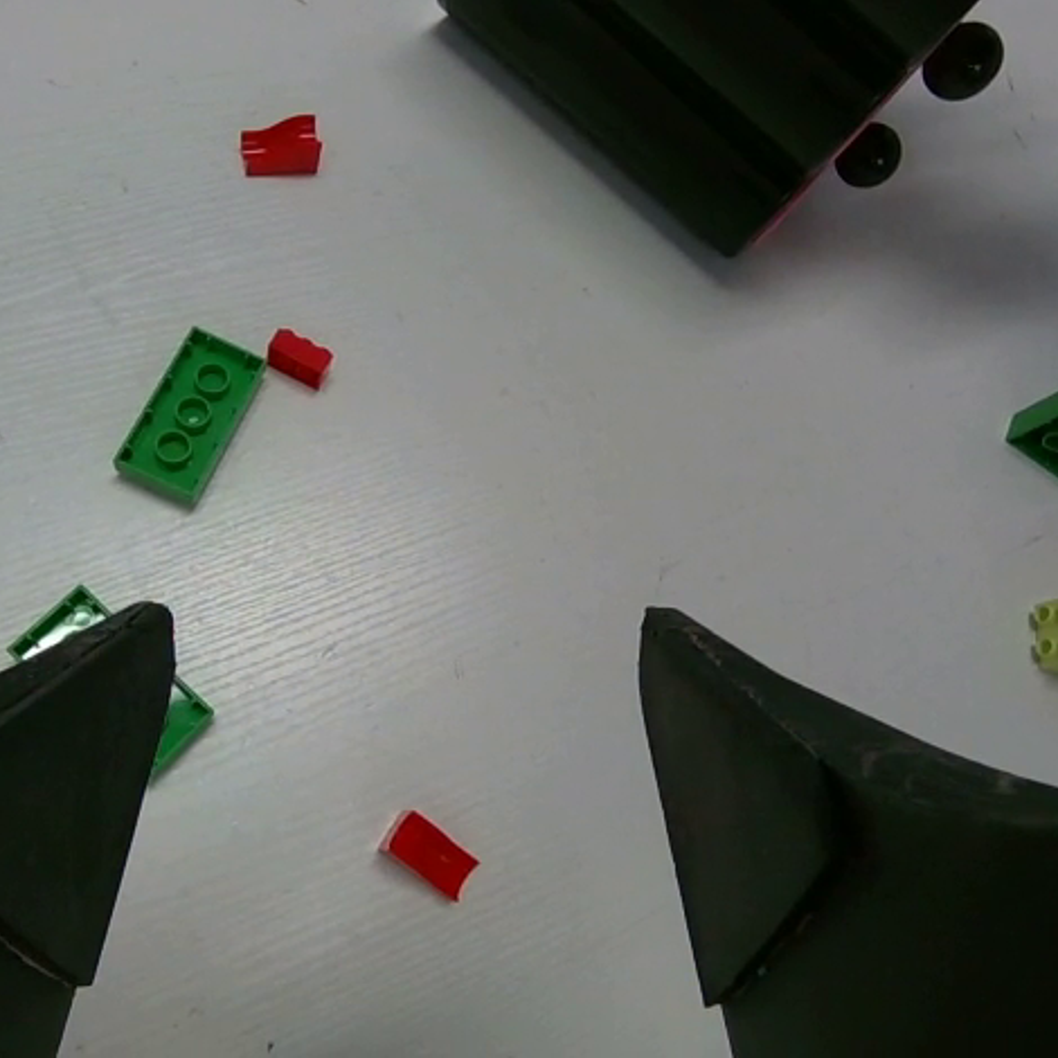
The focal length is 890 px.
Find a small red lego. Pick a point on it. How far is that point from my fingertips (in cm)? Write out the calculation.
Where the fingertips would meet: pixel (401, 626), depth ≈ 14.9 cm
Small red lego: pixel (417, 845), depth ≈ 30.1 cm
Forward = object depth − fingertip depth = 30.1 − 14.9 = 15.2 cm
Right of the fingertips ≈ 0.0 cm
Down from the fingertips ≈ 9.2 cm
Distance = √(forward² + right² + down²) = √(15.2² + 0.0² + 9.2²) = 17.8 cm
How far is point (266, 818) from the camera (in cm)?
30.3
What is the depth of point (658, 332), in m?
0.411
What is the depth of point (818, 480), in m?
0.407
